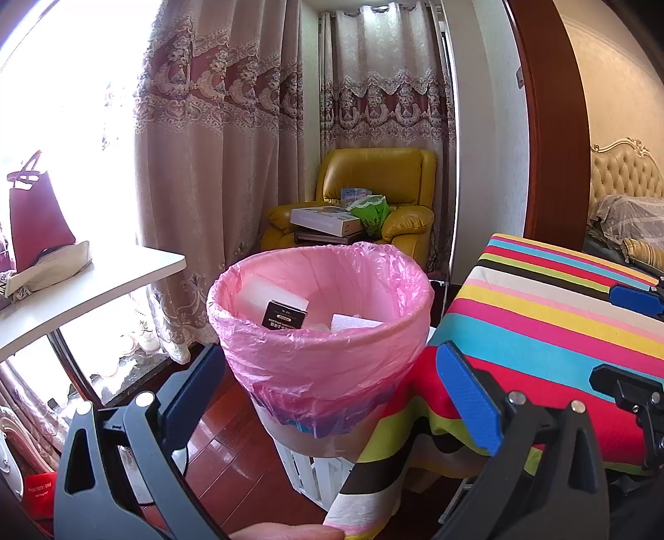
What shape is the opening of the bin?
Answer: The opening of the bin is round.
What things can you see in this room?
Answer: There is a lined bin, an armchair with boxes on it, patterned curtains, a white table with a handbag, a striped cloth, part of a bed and some gripper parts.
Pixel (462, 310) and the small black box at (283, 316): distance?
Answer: Between pixel (462, 310) and the small black box at (283, 316), the distance is 8 in.
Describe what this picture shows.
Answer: A bin with a pink plastic liner stands on a dark reddish floor between a white table and a striped cloth, with an armchair and curtains behind it and gripper fingers in the foreground.
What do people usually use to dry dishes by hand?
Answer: A tea towel
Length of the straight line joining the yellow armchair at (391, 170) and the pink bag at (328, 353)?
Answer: The actual distance between the yellow armchair at (391, 170) and the pink bag at (328, 353) is close to 64 in.
